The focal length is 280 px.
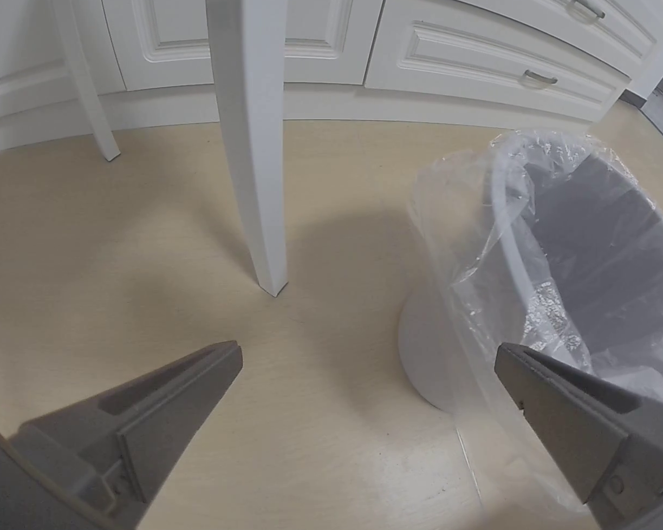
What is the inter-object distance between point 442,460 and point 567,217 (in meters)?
0.292

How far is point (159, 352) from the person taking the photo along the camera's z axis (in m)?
0.294

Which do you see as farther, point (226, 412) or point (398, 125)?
point (398, 125)

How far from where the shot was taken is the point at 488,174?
5.11 inches

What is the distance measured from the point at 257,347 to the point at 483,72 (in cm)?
60.4

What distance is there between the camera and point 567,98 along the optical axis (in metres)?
0.473

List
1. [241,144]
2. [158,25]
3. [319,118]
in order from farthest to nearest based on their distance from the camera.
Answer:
[319,118] > [158,25] > [241,144]

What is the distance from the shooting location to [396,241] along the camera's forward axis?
0.396m

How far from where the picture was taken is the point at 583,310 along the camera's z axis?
0.705ft

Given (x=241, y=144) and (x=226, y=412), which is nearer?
(x=241, y=144)

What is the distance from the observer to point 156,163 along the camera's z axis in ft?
1.326

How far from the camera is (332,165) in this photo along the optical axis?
44.6 centimetres

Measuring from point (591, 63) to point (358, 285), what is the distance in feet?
2.400

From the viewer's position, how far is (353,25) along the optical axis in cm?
32.0

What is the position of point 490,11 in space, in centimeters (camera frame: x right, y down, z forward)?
(25.3, -40.4, 29.1)

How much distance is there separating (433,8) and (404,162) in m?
0.268

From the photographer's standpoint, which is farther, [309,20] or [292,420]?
[309,20]

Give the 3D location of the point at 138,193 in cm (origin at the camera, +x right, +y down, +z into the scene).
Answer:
(-29.5, -9.6, 37.6)

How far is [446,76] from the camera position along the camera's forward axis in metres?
0.416

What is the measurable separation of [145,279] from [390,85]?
49.2 centimetres

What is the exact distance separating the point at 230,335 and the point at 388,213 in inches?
10.88

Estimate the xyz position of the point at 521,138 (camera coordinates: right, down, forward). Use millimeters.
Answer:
(126, -80, 147)

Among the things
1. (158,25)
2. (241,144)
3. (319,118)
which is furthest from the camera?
(319,118)
